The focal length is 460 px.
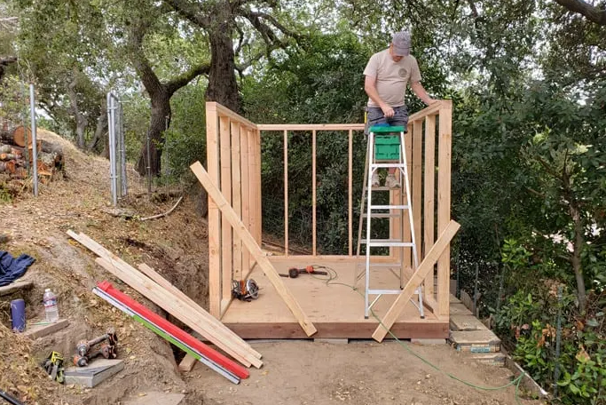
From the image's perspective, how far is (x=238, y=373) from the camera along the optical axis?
338cm

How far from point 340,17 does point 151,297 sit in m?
7.74

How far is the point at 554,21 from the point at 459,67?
253cm

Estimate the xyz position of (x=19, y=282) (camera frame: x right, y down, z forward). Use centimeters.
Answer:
(-197, 56, 317)

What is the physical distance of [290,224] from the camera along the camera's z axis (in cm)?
857

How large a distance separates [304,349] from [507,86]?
2.97m

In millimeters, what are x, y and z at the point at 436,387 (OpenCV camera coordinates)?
(955, 1319, 3240)

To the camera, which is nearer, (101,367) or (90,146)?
(101,367)

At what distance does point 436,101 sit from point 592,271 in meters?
1.80

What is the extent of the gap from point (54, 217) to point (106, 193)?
1932 mm

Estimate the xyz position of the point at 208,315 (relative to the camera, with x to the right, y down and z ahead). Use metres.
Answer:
(-0.80, 0.96, 3.86)

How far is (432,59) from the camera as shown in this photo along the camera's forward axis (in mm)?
6696

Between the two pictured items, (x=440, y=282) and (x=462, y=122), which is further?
(x=462, y=122)

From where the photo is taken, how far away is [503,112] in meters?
4.24

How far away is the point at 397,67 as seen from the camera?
164 inches

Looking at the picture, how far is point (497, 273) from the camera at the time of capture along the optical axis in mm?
5187

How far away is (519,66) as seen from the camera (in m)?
4.76

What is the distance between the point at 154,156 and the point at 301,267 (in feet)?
16.0

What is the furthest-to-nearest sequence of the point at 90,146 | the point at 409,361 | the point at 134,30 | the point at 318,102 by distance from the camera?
the point at 90,146 → the point at 318,102 → the point at 134,30 → the point at 409,361

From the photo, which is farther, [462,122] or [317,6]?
[317,6]

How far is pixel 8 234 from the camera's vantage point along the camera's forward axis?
12.5 ft

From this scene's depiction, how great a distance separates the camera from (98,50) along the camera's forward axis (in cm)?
647

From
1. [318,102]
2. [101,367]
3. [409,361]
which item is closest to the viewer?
[101,367]
